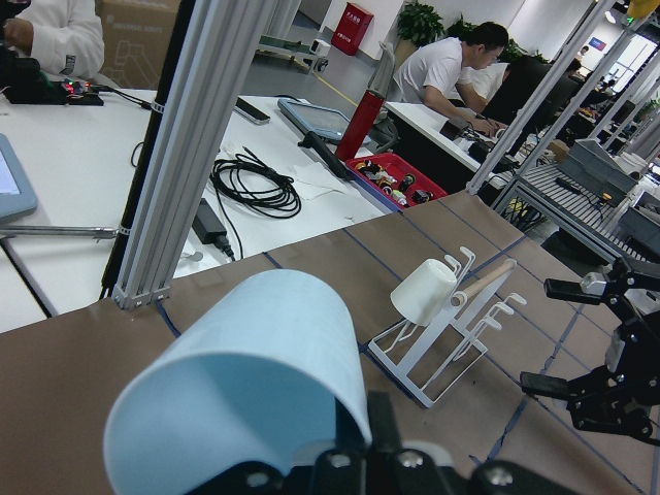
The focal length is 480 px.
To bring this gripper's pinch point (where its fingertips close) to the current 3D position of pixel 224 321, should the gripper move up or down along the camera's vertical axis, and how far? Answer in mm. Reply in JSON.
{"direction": "up", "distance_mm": 36}

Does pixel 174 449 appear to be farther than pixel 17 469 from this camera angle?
No

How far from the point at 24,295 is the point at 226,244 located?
0.367m

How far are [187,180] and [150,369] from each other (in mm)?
424

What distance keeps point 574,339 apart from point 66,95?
52.75 inches

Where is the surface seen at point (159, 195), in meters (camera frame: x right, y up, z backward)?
(-0.187, 0.058, -0.516)

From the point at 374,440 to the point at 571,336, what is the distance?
3.500ft

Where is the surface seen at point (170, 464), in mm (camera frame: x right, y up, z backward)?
(-52, -69, -154)

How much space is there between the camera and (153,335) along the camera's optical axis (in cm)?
59.4

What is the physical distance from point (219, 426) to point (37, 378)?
0.413m

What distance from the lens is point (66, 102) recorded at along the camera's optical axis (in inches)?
47.24

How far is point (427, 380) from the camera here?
29.20 inches

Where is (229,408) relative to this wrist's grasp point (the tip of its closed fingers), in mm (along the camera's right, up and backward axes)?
(-50, -1, -14)

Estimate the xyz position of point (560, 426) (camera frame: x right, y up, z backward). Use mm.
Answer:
(375, -291, -785)

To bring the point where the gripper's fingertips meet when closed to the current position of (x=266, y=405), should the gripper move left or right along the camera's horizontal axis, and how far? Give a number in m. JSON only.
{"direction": "left", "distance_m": 0.037}

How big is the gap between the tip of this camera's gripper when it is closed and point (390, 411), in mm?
20

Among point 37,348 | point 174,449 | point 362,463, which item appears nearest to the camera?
point 362,463

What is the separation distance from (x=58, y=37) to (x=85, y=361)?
107.5cm

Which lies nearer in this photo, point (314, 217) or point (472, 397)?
point (472, 397)

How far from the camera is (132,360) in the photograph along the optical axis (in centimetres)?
54.9

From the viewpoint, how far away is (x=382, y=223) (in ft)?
3.613

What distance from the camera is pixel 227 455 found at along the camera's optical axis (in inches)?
6.60

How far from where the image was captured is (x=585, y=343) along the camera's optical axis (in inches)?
41.09

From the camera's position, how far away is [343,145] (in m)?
1.581

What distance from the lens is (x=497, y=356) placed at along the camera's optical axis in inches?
34.91

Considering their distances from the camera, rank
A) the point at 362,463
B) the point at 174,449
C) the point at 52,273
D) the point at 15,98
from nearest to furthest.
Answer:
the point at 362,463
the point at 174,449
the point at 52,273
the point at 15,98

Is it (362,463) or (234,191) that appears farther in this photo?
(234,191)
